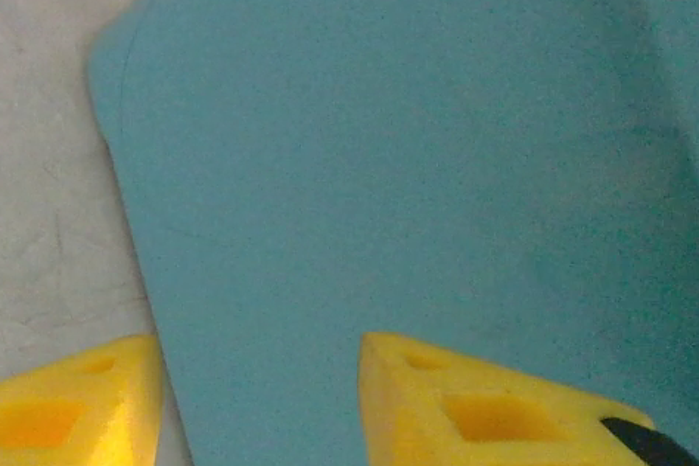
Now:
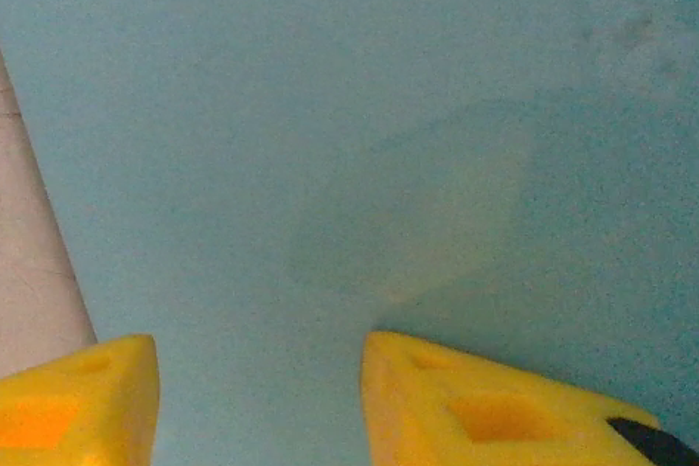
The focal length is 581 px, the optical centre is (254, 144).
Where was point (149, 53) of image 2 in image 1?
[239, 278]
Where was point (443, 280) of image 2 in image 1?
hidden
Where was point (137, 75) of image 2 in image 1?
[231, 290]
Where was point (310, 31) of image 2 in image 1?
[336, 287]
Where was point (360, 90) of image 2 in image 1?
[366, 327]
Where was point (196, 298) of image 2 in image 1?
[268, 446]
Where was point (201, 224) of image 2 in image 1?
[271, 394]
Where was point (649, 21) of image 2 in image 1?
[509, 320]
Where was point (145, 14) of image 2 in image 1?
[236, 254]
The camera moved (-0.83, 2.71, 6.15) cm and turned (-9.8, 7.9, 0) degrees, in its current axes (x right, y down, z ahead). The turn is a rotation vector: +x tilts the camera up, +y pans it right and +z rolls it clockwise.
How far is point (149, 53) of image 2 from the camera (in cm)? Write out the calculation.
Same point in image 1: (239, 278)
Lens distortion: small
Without the rotation = (239, 278) rotated by (9.8, -7.9, 0) degrees = (159, 177)
Parallax in y = 177 − 53 = 124 px
Pixels from centre = 177 − 144 = 33 px
Depth = (focal length × move down − pixels from centre × move ahead) ÷ parallax = (581 × 2.71 − 33 × 6.15) ÷ 124 = (1574.51 − 202.95) ÷ 124 = 1371.56 ÷ 124 = 11.1 cm
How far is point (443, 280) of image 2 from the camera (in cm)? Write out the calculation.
Same point in image 1: hidden, so can't triangulate
Estimated depth ≈ 8.4 cm
